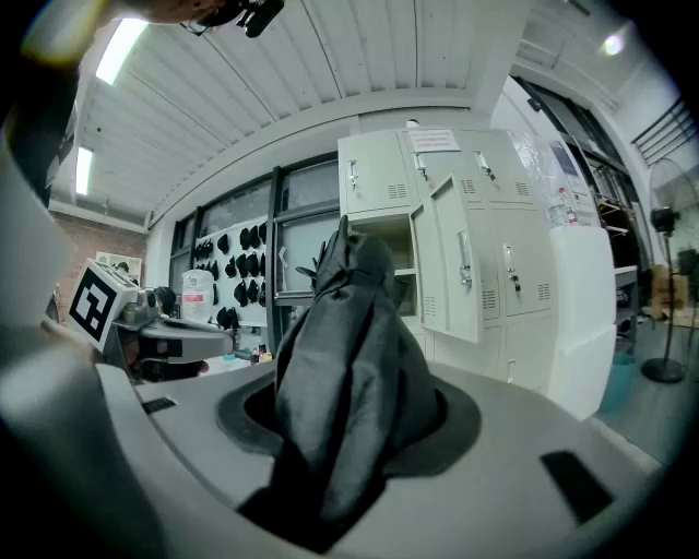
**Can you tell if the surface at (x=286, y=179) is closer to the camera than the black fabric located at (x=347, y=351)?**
no

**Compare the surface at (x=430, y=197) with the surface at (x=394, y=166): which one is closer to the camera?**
the surface at (x=430, y=197)

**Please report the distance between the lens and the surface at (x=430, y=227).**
46.5 centimeters

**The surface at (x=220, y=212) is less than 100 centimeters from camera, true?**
no

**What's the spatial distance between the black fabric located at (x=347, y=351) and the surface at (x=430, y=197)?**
52.3 centimeters

